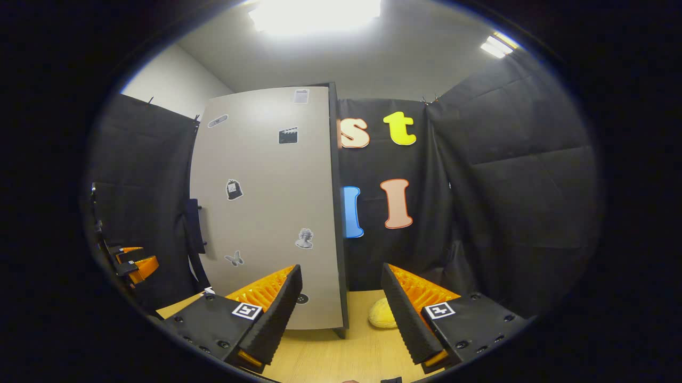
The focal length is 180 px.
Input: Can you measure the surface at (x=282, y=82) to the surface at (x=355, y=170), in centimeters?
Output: 190.0 centimeters
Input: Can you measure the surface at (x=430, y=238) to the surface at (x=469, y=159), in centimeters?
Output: 52.1 centimeters
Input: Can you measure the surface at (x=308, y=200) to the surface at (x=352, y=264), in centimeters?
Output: 66.4 centimeters
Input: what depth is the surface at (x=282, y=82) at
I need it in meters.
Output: 1.663 meters
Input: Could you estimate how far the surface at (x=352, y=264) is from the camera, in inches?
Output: 33.7 inches
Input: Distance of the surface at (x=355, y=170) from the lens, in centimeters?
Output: 90.6 centimeters
